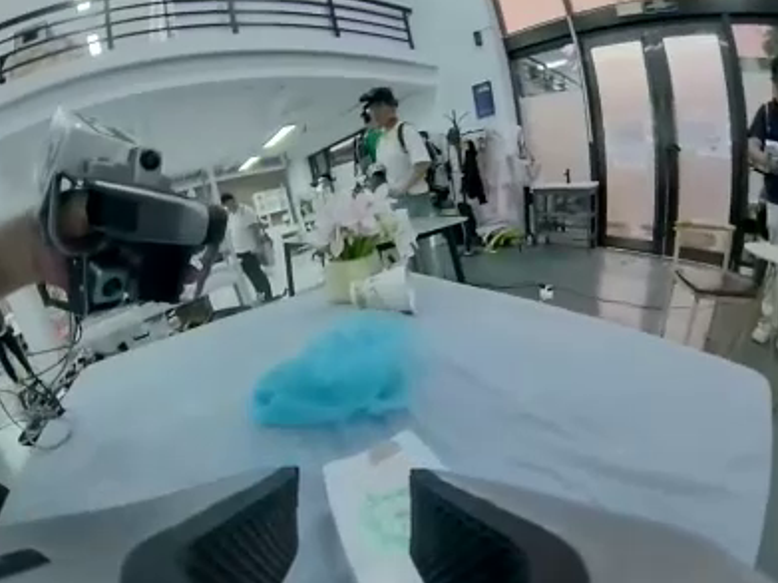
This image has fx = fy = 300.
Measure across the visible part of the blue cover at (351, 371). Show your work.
Real span ~ 13.4 cm
Opposite edges: (267, 371), (410, 371)
Span in the image = 410 - 267 = 143 px
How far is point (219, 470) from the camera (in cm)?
22.5
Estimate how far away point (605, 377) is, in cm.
22.9
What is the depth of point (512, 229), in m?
3.494
